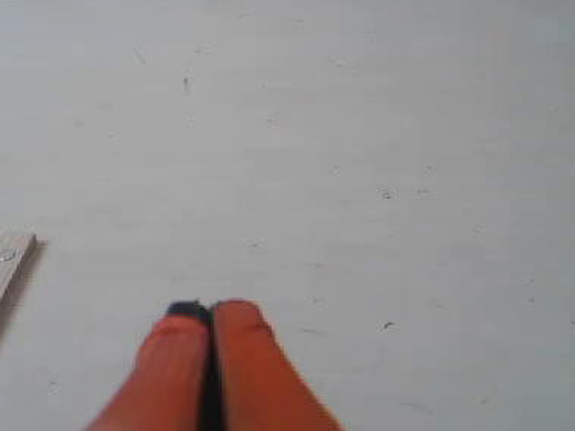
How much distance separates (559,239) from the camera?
38.4cm

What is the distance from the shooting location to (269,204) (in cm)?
41.5

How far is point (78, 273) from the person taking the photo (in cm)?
38.0

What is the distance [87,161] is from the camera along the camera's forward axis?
17.91 inches

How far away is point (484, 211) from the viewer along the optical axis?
40.2 centimetres

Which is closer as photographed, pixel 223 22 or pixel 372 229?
pixel 372 229

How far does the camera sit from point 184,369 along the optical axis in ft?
0.31

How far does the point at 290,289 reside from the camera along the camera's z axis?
14.41 inches

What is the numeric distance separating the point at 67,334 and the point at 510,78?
0.33 meters

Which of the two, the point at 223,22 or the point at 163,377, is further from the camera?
the point at 223,22

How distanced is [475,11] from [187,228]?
310 millimetres

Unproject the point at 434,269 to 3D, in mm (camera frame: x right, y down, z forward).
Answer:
(70, 25, 372)

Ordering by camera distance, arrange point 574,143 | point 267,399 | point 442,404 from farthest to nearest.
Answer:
1. point 574,143
2. point 442,404
3. point 267,399

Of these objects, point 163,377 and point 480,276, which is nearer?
point 163,377

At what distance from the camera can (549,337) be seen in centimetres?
33.9

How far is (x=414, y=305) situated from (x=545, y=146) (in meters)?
0.15

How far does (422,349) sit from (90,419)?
14.4cm

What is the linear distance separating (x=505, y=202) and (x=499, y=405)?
12.7 cm

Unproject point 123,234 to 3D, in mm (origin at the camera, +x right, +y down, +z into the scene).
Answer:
(-89, 11, 402)

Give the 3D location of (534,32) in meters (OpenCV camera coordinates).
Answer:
(0.175, -0.131, 0.547)

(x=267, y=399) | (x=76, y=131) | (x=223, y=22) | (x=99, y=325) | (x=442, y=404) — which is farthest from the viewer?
(x=223, y=22)

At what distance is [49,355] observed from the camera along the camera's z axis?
341 mm

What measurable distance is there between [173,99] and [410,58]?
0.17 metres
